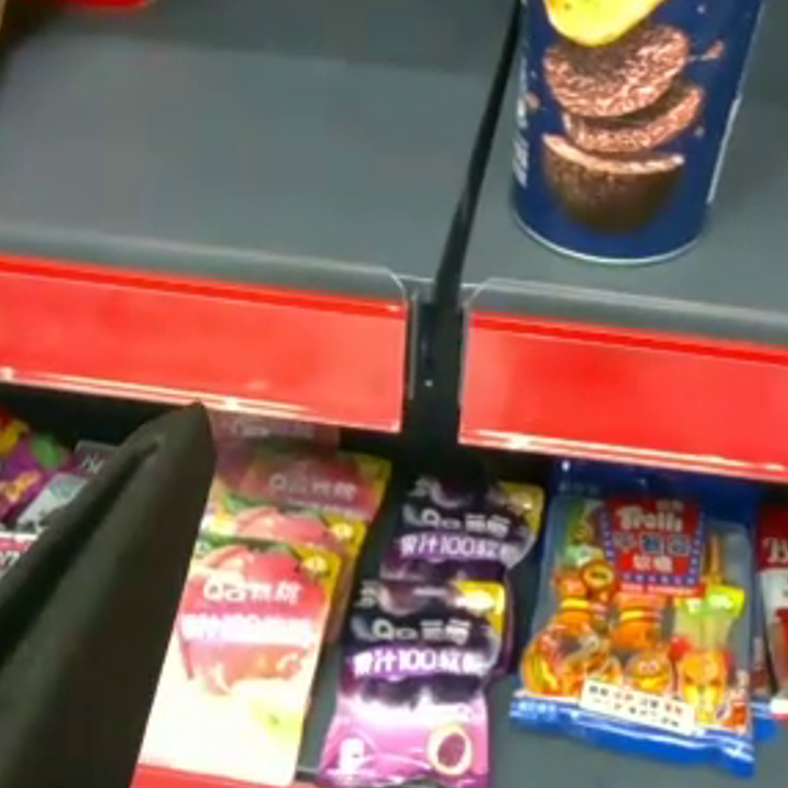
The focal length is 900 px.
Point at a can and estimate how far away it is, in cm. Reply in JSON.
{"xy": [632, 34], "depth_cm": 22.0}
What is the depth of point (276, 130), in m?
0.315
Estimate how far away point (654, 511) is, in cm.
67.6
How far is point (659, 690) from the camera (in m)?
0.589
